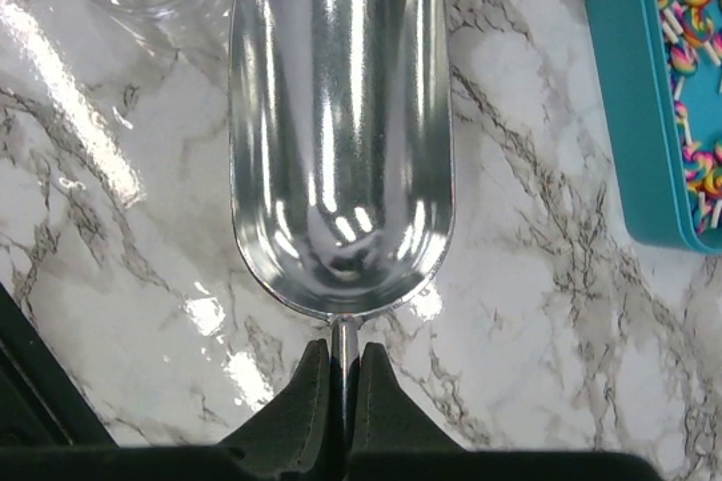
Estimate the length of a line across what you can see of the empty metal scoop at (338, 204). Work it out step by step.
Real span ≈ 5.4 cm
Edge pixels: (233, 208), (453, 201)
Span in the image = √((453 - 233)² + (208 - 201)²) = 220 px
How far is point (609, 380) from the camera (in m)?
0.374
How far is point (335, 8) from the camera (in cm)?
11.3
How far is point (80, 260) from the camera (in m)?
0.313
